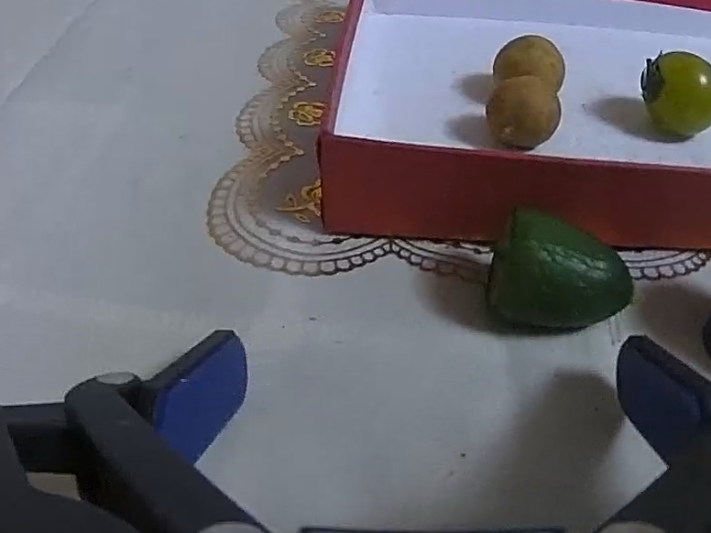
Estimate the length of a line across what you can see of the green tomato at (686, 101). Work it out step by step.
Real span ≈ 3.3 cm
Edges: (667, 52), (699, 132)
Span in pixels = √((699 − 667)² + (132 − 52)²) = 86 px
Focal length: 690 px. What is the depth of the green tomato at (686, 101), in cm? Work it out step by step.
Distance = focal length × real span / span in pixels = 690 × 3.3 / 86 = 26.5 cm
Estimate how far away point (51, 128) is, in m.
0.240
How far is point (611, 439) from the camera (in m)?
0.146
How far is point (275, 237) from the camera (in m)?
0.198
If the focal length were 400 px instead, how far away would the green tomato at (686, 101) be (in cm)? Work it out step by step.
Distance = focal length × real span / span in pixels = 400 × 3.3 / 86 = 15.3 cm
